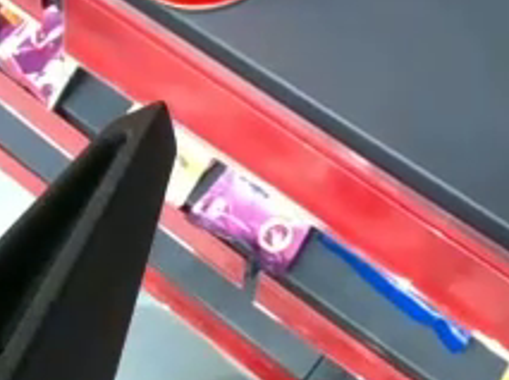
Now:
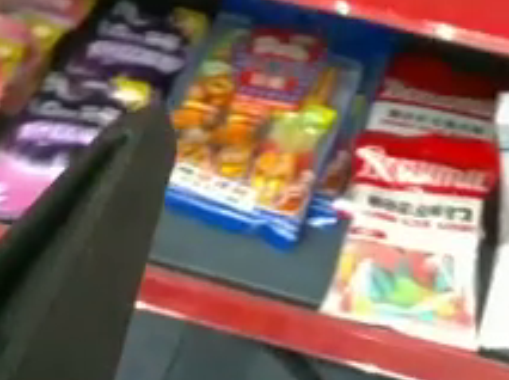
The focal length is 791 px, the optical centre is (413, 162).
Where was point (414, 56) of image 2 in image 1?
out of view
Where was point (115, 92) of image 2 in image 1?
hidden
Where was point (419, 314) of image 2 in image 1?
out of view
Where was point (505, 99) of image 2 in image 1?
out of view
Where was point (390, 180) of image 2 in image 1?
out of view
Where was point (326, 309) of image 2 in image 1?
out of view
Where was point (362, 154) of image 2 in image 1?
out of view
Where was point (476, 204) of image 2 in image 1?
out of view
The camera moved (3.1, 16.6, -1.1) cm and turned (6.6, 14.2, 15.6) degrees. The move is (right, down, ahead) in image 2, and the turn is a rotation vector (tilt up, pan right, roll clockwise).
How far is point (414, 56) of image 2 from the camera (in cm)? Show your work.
Same point in image 1: out of view, so can't triangulate
Estimated depth ≈ 77.5 cm
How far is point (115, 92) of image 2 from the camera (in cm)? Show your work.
Same point in image 1: hidden, so can't triangulate
Estimated depth ≈ 72.5 cm
